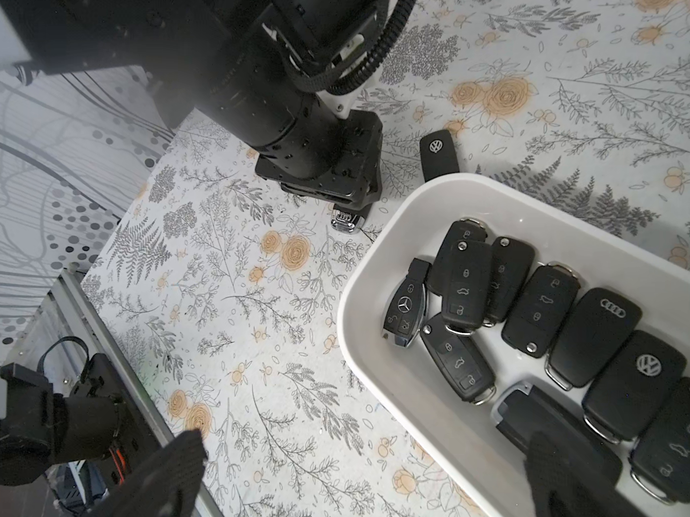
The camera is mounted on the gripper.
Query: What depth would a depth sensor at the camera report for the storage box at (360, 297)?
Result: Close to 277 millimetres.
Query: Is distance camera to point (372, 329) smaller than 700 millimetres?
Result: yes
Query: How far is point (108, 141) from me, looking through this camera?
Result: Estimated at 582 millimetres.
